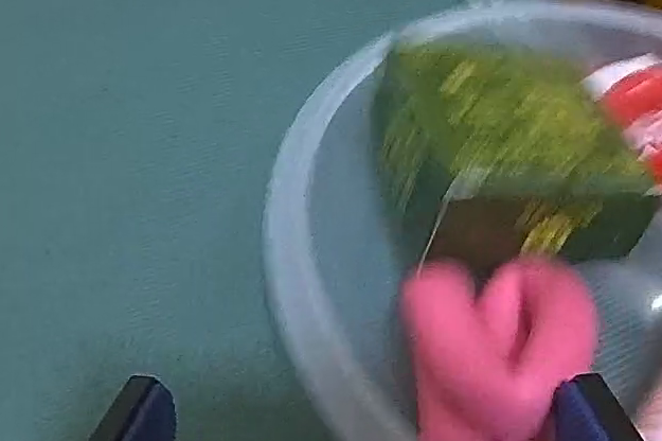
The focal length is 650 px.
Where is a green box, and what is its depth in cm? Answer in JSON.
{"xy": [498, 157], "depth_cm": 15.5}
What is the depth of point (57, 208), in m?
0.192
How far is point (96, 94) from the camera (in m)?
0.216
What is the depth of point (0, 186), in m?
0.193
